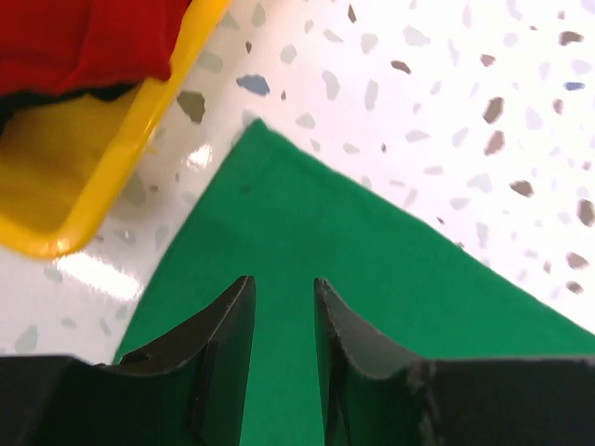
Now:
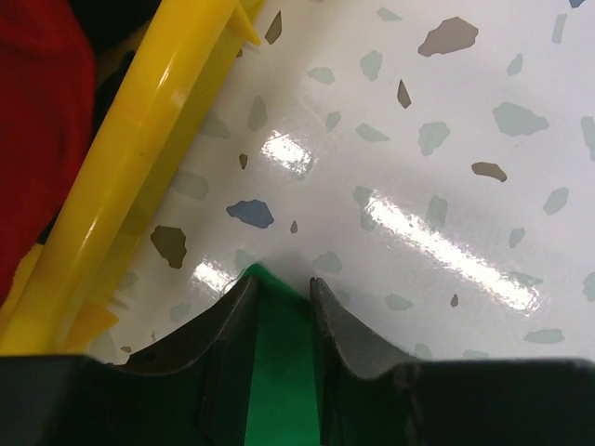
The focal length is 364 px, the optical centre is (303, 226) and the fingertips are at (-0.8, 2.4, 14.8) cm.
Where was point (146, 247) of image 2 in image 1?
[173, 106]
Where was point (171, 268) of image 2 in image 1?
[193, 122]
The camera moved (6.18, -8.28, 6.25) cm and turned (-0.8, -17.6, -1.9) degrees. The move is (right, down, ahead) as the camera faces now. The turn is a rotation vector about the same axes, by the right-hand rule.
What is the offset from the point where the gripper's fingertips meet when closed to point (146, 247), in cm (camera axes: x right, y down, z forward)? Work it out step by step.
In image 1: (173, 106)
Lens distortion: small
Corrected for the turn = (173, 106) rotated by (0.8, 17.6, 1.9) degrees = (293, 105)
Shift in x = 293 - 146 = 147 px
Pixels from centre = 293 - 303 = -10 px
Depth = (focal length * move right - pixels from centre * move ahead) / shift = (364 * 6.18 - (-10) * 6.25) / 147 = (2249.52 - (-62.5)) / 147 = 2312.02 / 147 = 15.7 cm
Right of the camera = (x - centre x) * depth / focal length = (146 - 303) * 15.7 / 364 = -6.8 cm
Down from the camera = (y - centre y) * depth / focal length = (247 - 226) * 15.7 / 364 = 0.9 cm
Offset = (right, down, depth) - fingertips = (-6.8, 0.9, 15.7) - (-0.8, 2.4, 14.8) = (-6.0, -1.5, 0.9) cm
Between the fingers? no
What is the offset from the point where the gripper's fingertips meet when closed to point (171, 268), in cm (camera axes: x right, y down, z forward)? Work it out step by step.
In image 1: (193, 122)
Lens distortion: small
Corrected for the turn = (193, 122) rotated by (0.8, 17.6, 1.9) degrees = (311, 119)
Shift in y = 119 - 268 = -149 px
Pixels from centre = 119 - 226 = -107 px
Depth = (focal length * move down - pixels from centre * move ahead) / shift = (364 * (-8.28) - (-107) * 6.25) / (-149) = (-3013.92 - (-668.75)) / (-149) = -2345.17 / (-149) = 15.7 cm
Right of the camera = (x - centre x) * depth / focal length = (171 - 303) * 15.7 / 364 = -5.7 cm
Down from the camera = (y - centre y) * depth / focal length = (268 - 226) * 15.7 / 364 = 1.8 cm
Offset = (right, down, depth) - fingertips = (-5.7, 1.8, 15.7) - (-0.8, 2.4, 14.8) = (-4.9, -0.6, 0.9) cm
Between the fingers? maybe
